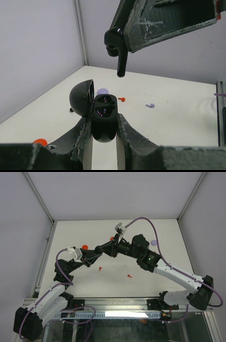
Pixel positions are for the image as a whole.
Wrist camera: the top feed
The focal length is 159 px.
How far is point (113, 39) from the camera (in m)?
0.105
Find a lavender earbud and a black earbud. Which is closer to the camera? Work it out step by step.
Lavender earbud: at (150, 105), depth ≈ 60.4 cm
Black earbud: at (117, 44), depth ≈ 10.4 cm
Comparison: 10.4 < 60.4
Closer to the camera: black earbud
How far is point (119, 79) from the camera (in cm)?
80.2
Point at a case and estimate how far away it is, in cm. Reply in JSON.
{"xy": [104, 106], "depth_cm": 13.0}
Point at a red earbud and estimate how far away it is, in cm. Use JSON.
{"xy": [121, 99], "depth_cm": 64.8}
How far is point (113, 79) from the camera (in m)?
0.808
